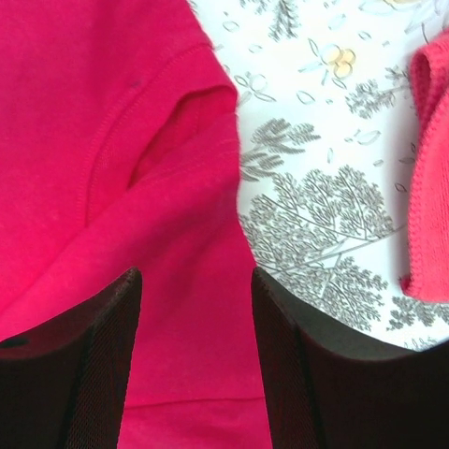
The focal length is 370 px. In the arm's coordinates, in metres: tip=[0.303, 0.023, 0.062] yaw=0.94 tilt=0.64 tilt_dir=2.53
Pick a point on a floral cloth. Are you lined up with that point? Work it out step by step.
Floral cloth: pixel (317, 70)
Where the gripper would land, going straight down: (197, 249)
Error right in the picture ≈ 0.058 m
Error up in the picture ≈ 0.087 m
Picture right, in the arm's axes = (cos(yaw), sin(yaw)) = (cos(0.94), sin(0.94)) = (0.590, 0.808)
Picture up, in the arm's axes = (-sin(yaw), cos(yaw)) = (-0.808, 0.590)
Move = error right · picture right + error up · picture up = 0.058 · (0.590, 0.808) + 0.087 · (-0.808, 0.590) = (-0.036, 0.098) m
New position = tip + move = (0.303, 0.023) + (-0.036, 0.098) = (0.267, 0.121) m
Length of the move = √((-0.036)² + 0.098²) = 0.104 m
Lined up (within 0.02 m)? 0.104 ≥ 0.02, so no
